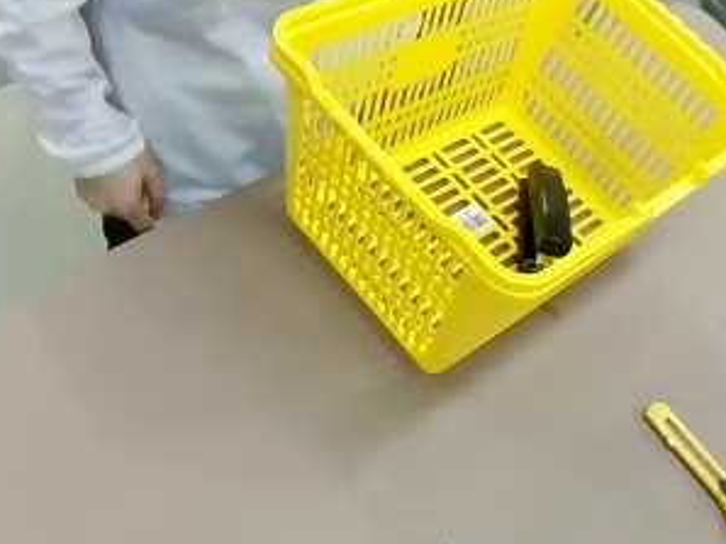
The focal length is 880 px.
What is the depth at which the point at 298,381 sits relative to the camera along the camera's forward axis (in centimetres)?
65.0

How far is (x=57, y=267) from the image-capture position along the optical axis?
5.619 ft

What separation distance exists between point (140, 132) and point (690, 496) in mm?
570

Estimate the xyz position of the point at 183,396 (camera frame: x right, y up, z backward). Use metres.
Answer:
(-0.129, -0.088, -0.622)

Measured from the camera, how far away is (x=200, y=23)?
71.8 centimetres

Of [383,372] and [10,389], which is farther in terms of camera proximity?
[383,372]

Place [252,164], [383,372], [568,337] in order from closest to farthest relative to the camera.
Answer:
[383,372] → [568,337] → [252,164]

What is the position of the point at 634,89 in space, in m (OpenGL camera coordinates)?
(0.239, 0.167, -0.753)

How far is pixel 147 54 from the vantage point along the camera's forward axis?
2.462ft

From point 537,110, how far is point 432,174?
13.6cm

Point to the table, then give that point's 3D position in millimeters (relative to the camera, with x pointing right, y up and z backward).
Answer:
(103, 496), at (-177, -148, -567)

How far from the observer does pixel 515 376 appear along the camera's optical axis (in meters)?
0.699

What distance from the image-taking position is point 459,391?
67.9cm

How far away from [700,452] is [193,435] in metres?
0.413

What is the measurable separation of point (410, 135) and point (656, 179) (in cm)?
22.5

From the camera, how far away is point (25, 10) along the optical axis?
0.660 meters

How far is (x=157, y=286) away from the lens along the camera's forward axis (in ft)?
2.190

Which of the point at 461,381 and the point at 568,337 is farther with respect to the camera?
the point at 568,337
